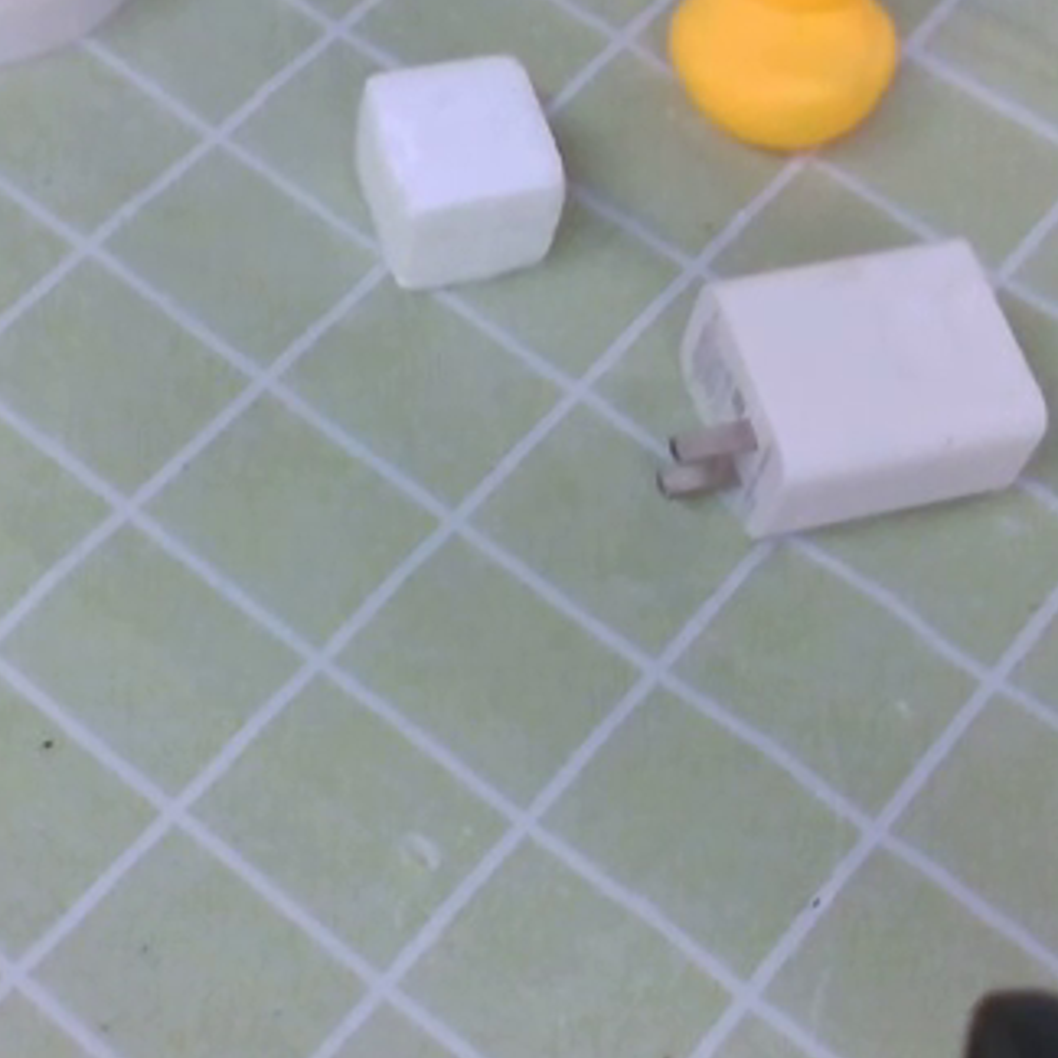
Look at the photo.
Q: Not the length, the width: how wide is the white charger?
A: 6.0 cm
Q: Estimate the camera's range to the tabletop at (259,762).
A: 36.1 cm
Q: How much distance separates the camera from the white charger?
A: 36.9 cm
